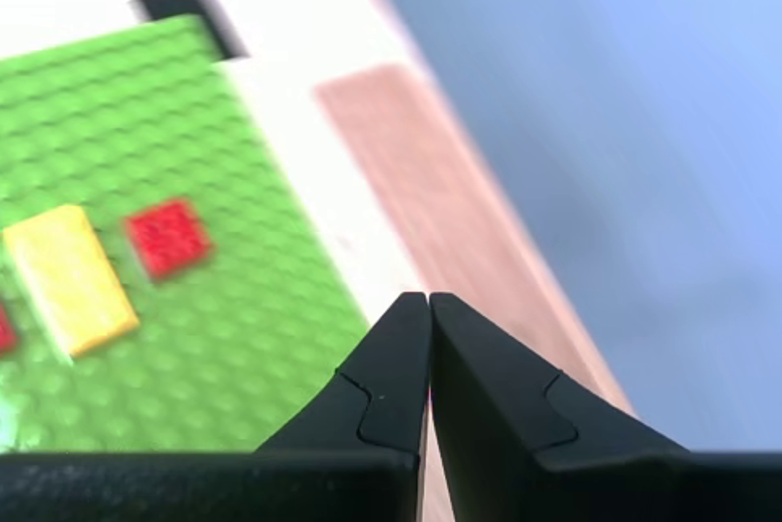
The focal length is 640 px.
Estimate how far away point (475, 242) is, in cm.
43.0
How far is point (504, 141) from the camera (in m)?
1.16
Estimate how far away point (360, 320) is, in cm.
37.6
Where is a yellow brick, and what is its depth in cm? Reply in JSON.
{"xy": [54, 247], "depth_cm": 30.0}
